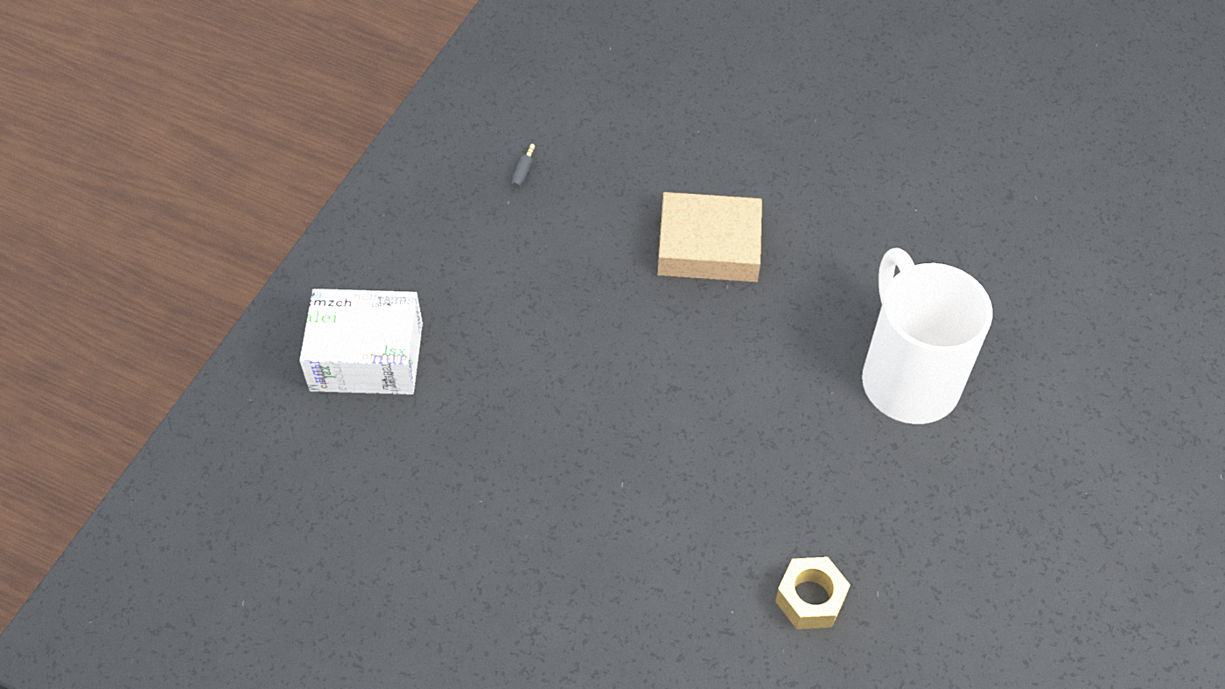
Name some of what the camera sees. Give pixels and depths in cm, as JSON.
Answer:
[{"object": "nut", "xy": [821, 576], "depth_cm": 89.3}, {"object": "box", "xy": [710, 237], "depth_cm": 102.4}]

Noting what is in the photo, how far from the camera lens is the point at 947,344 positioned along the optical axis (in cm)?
98.4

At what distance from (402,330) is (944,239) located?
40.7 centimetres

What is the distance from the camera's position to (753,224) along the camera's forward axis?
1.031 meters

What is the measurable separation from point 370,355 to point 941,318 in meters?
0.388

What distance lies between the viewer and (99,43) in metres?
2.207

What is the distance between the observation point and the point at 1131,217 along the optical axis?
1.069m

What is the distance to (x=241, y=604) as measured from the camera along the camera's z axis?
2.922ft

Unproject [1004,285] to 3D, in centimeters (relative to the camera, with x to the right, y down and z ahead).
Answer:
(28.5, -4.3, 103.3)

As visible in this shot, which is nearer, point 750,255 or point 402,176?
point 750,255

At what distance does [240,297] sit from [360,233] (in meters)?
0.949

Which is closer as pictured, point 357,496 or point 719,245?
point 357,496

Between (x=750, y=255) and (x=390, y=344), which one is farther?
(x=750, y=255)

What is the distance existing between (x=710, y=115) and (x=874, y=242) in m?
0.172

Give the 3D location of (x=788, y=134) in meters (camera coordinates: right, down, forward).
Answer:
(0.138, -0.165, 1.110)

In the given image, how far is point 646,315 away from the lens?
101.5 cm

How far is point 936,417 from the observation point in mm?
966

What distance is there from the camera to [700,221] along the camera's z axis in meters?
1.032
